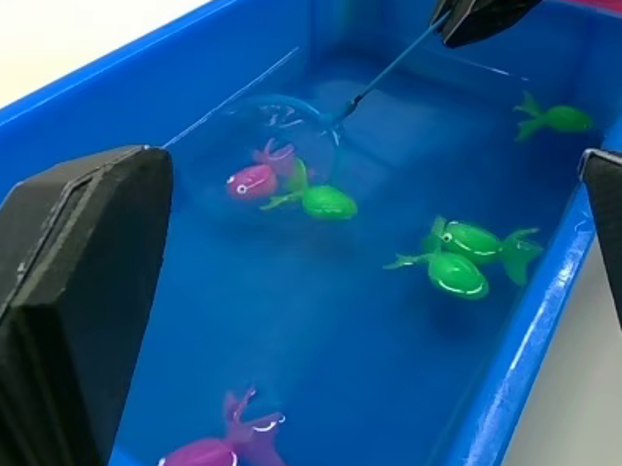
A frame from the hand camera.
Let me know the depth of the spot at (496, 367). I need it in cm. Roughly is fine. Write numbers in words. fifteen centimetres
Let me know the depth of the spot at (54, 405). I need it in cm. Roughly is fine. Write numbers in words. seven centimetres
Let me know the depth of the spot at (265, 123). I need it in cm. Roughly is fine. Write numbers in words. thirty-one centimetres
